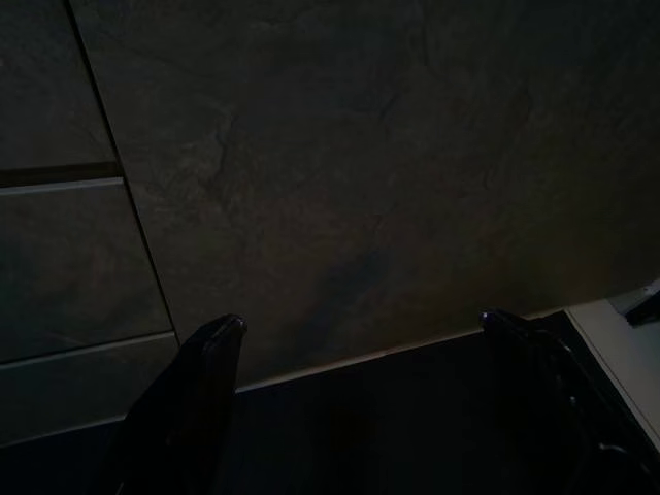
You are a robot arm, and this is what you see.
As for the surface at (168, 334) and the surface at (348, 25), the farther away is the surface at (168, 334).
The surface at (290, 149) lies at roughly 0.308 metres from the camera.
The depth at the surface at (396, 264) is 0.497 metres.
